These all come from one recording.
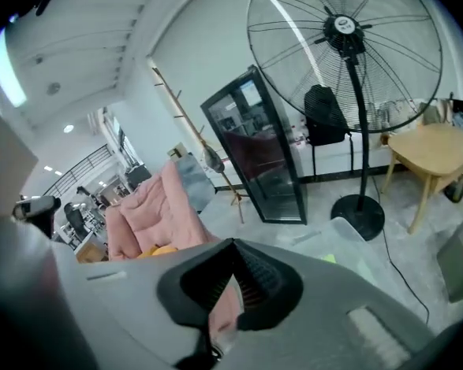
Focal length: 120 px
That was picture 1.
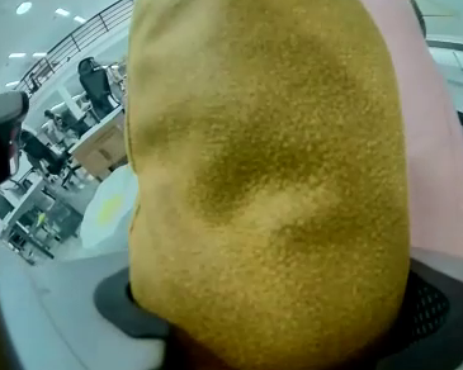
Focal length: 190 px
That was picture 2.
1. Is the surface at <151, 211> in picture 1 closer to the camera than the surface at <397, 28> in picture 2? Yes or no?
No.
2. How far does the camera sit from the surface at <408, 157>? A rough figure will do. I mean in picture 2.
About 19cm.
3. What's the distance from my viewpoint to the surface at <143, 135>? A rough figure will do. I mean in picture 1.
About 205cm.
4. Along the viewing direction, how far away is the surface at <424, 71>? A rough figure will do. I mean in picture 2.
About 15cm.
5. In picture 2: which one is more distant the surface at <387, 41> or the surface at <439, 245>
The surface at <387, 41>.
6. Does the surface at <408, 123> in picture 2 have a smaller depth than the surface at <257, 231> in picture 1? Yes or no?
Yes.
